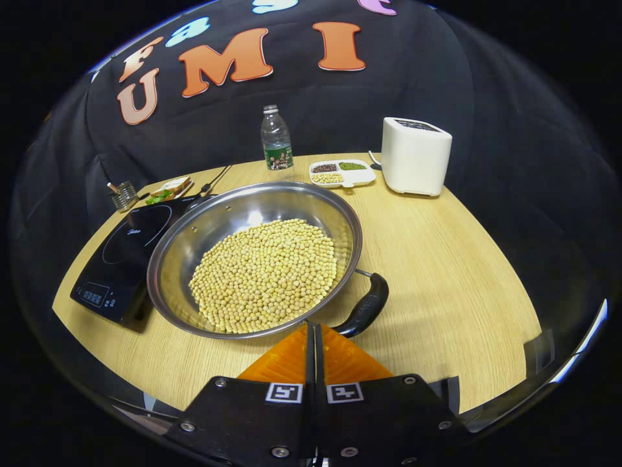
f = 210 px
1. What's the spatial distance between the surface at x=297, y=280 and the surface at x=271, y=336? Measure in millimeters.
80 mm
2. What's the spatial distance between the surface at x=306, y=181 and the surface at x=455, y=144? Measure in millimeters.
653 mm
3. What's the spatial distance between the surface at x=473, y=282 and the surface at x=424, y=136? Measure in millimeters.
293 mm
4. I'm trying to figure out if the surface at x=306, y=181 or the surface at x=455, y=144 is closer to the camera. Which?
the surface at x=306, y=181
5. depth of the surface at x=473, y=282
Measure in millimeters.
210 mm
